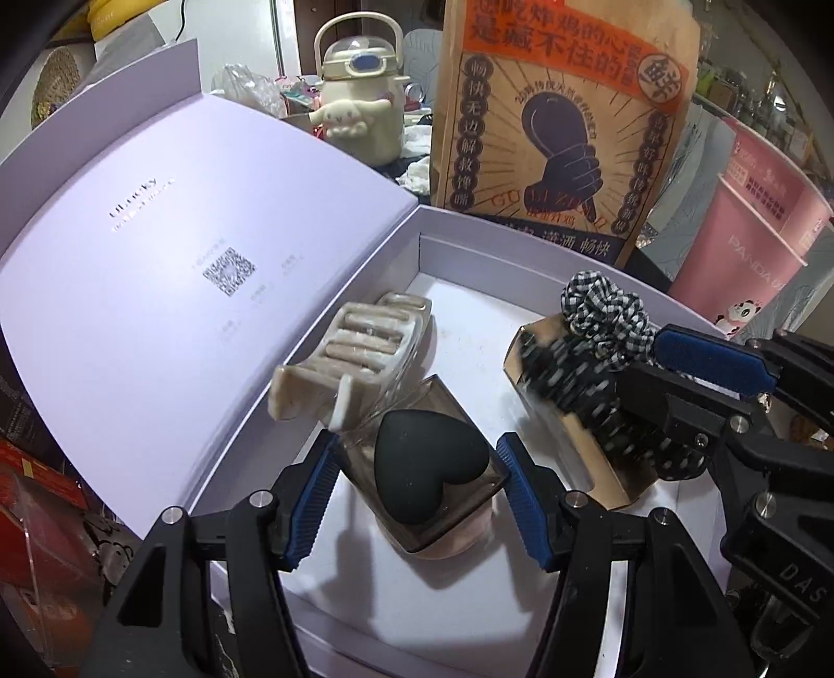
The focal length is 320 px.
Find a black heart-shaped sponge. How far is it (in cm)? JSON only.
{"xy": [424, 450], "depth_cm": 8.5}
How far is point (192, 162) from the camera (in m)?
0.127
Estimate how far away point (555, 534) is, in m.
0.063
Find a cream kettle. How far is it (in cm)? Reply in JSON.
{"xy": [363, 97], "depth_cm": 24.0}
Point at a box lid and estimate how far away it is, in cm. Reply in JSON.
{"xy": [181, 264], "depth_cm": 11.0}
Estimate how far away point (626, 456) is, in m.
0.108
